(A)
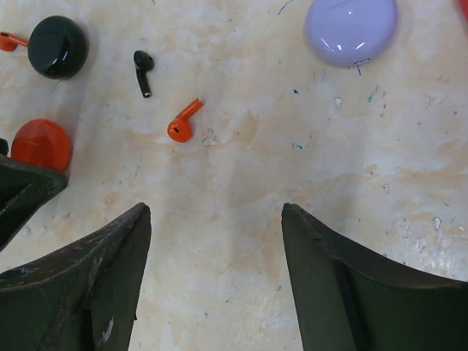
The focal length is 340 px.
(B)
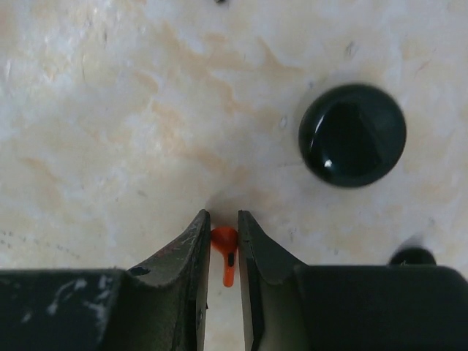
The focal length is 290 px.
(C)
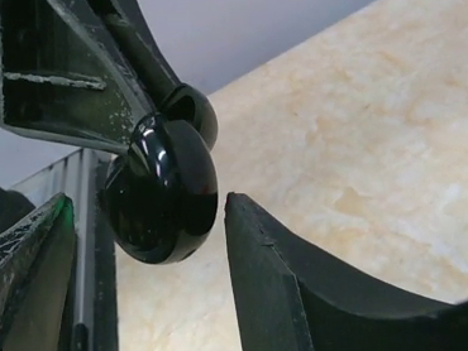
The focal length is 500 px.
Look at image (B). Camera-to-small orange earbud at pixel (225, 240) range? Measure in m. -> 0.146
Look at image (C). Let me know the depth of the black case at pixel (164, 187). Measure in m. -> 0.132
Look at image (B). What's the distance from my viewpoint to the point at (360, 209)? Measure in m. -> 0.155
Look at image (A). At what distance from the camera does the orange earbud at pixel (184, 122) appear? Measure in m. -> 0.220
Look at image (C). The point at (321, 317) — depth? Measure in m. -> 0.066
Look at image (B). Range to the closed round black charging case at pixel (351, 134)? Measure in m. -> 0.128
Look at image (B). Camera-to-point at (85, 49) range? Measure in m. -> 0.132
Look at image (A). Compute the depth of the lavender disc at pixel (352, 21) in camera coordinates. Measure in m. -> 0.180
